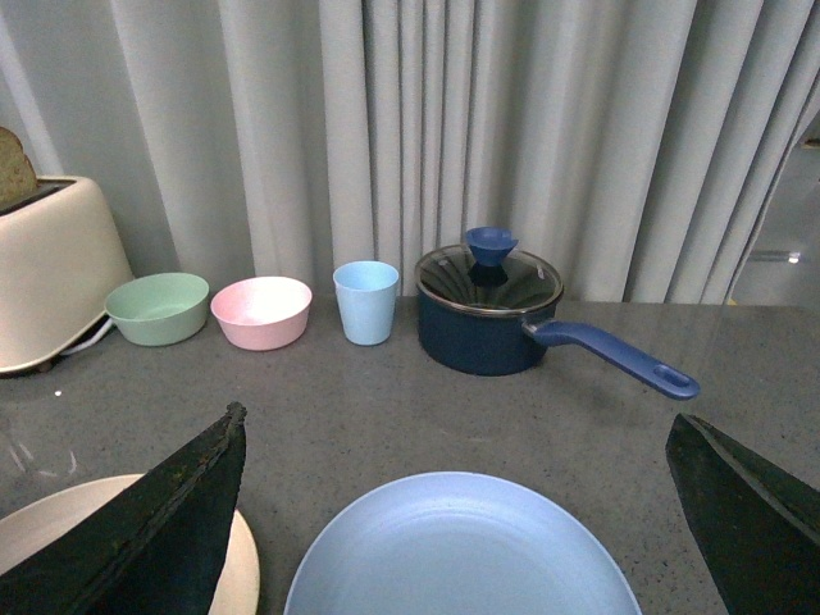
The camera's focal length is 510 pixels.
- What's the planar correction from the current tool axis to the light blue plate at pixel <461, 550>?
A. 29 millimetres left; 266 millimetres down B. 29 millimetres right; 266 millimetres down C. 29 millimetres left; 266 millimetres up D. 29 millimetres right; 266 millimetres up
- B. 29 millimetres right; 266 millimetres down
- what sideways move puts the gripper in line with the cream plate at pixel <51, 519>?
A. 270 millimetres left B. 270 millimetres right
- A. 270 millimetres left
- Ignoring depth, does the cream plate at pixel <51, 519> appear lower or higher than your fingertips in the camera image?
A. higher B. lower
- B. lower
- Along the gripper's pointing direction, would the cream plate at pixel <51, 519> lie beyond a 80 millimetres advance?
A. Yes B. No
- A. Yes
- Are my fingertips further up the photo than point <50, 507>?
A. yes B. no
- A. yes
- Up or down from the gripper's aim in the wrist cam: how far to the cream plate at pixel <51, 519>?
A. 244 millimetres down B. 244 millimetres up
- A. 244 millimetres down
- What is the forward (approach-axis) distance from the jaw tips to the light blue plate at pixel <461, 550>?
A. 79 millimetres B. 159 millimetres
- B. 159 millimetres
